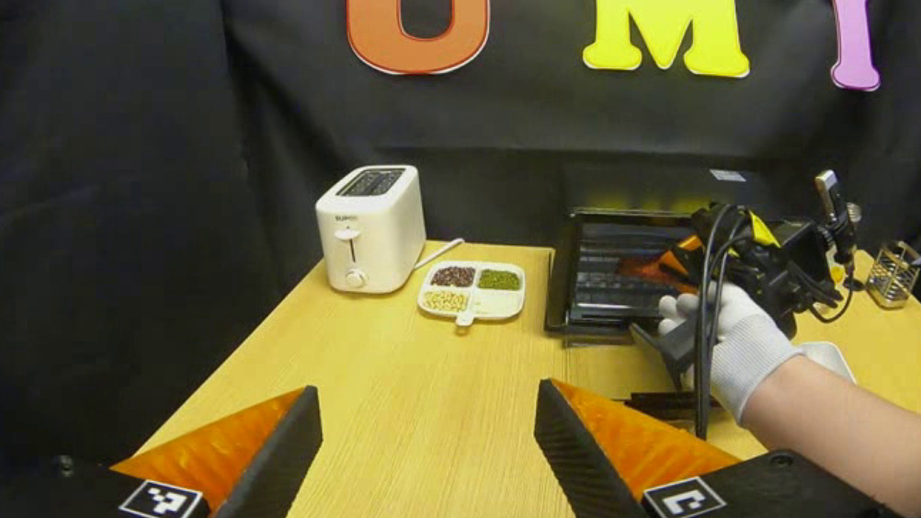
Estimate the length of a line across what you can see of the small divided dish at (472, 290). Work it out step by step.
True size ≈ 14.7 cm
Edge pixels: (419, 292), (525, 295)
Apparent size = √((525 - 419)² + (295 - 292)²) = 106 px
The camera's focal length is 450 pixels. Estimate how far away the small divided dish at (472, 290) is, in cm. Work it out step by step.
Depth = focal length × true size / apparent size = 450 × 14.7 / 106 = 62.4 cm
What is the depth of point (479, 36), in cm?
74.3
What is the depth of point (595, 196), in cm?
50.5
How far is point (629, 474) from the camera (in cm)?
8.3
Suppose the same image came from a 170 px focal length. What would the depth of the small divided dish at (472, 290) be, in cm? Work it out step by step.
Depth = focal length × true size / apparent size = 170 × 14.7 / 106 = 23.6 cm
